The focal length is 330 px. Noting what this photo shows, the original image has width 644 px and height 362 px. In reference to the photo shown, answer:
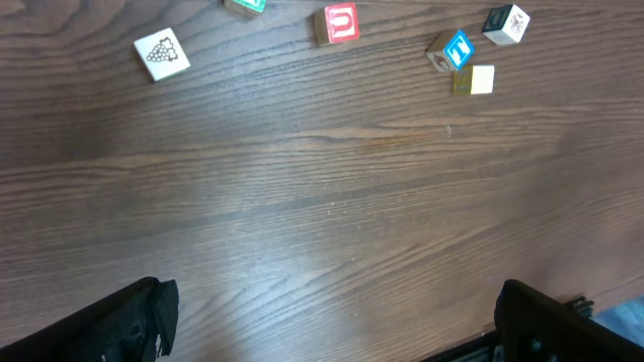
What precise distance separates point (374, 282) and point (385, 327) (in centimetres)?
8.1

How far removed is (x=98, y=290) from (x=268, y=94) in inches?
9.69

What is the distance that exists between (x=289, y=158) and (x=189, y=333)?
21.8 centimetres

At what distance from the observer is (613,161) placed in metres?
0.54

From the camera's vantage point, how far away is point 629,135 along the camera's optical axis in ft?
1.75

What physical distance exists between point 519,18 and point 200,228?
0.41 metres

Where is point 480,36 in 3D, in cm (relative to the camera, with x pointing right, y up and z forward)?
(18.6, 17.1, 38.1)

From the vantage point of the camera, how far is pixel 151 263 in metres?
0.32

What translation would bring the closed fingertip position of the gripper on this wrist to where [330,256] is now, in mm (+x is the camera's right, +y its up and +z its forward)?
(11, -56, 295)

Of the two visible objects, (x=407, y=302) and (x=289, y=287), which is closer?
(x=289, y=287)

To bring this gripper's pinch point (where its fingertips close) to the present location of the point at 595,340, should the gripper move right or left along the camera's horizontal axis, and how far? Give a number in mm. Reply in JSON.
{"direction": "right", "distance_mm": 53}

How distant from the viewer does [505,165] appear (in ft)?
1.48

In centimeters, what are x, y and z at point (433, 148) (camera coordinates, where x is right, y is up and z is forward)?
(13.6, 4.1, 40.0)

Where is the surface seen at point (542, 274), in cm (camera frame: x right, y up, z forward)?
(37.7, -15.8, 55.3)

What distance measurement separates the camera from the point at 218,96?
299 millimetres

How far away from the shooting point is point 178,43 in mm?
250

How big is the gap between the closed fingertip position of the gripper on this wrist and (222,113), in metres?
0.25

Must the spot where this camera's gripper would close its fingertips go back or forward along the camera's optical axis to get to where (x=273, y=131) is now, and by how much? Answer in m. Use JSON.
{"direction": "forward", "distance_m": 0.230}

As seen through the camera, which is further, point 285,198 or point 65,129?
point 285,198

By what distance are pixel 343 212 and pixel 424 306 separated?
0.21 m

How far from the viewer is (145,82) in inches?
10.84

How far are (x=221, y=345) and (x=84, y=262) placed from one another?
17.0cm

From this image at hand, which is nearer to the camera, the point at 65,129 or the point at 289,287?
the point at 65,129

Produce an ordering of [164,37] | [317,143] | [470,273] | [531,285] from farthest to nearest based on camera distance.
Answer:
1. [531,285]
2. [470,273]
3. [317,143]
4. [164,37]

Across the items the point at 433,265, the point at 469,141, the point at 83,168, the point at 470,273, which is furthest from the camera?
the point at 470,273

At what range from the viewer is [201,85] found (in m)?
0.29

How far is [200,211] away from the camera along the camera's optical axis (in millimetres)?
321
